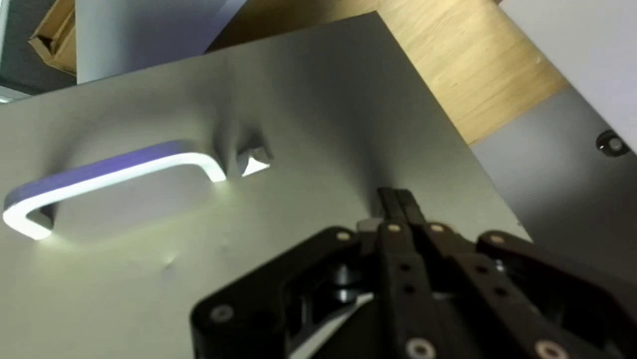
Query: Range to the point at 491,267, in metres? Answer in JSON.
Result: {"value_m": 0.099}
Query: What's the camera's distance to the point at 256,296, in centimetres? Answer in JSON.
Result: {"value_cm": 9.2}
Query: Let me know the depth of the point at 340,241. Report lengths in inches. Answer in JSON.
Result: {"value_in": 4.6}
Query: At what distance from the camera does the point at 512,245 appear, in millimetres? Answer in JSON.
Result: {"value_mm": 117}
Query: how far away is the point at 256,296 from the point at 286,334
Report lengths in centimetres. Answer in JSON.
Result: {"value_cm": 1.2}
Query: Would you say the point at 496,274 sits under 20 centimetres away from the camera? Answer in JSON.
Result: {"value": true}
